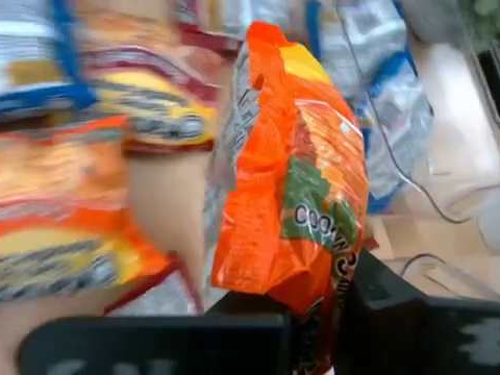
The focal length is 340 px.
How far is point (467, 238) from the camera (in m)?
0.42
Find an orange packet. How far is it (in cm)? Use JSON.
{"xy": [40, 239], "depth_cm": 19.0}
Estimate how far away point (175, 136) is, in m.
0.26
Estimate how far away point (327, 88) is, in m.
0.09
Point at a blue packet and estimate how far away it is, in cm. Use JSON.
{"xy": [7, 57], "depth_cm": 19.2}
